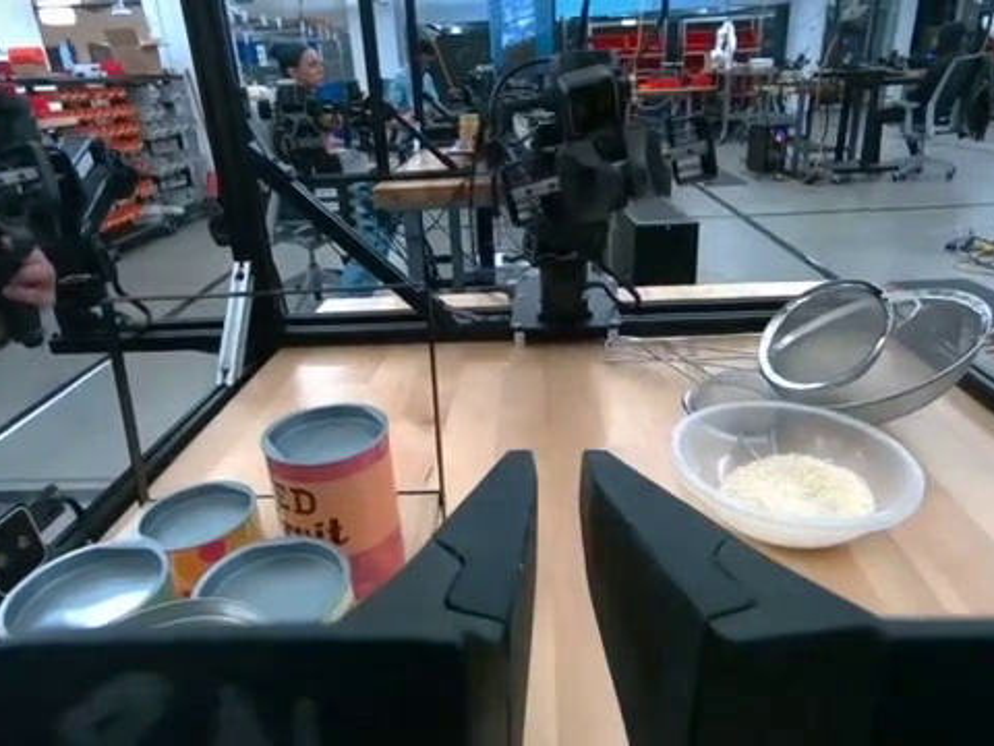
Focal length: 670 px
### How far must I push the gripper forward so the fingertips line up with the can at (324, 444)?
0.212 m

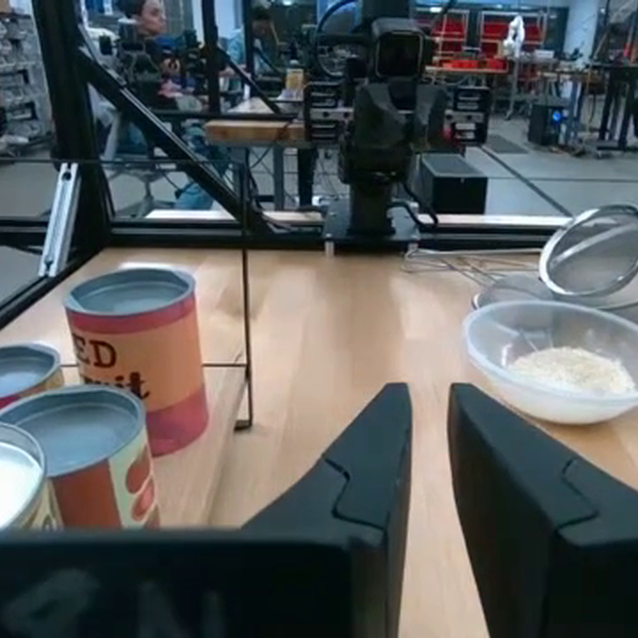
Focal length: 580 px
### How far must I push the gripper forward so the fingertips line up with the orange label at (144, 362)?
0.158 m

